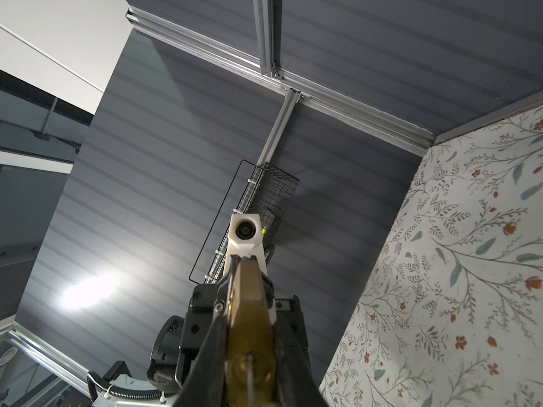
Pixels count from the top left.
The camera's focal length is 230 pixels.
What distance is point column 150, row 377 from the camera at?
approx. 24.1 centimeters
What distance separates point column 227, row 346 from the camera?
approx. 7.5 centimeters
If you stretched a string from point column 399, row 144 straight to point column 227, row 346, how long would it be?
approx. 71.6 centimeters
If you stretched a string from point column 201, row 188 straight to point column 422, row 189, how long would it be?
approx. 56.5 centimeters
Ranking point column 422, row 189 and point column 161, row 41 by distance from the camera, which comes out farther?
point column 161, row 41
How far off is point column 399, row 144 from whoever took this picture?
approx. 65.9 centimeters
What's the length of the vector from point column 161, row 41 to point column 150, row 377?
approx. 81.4 centimeters
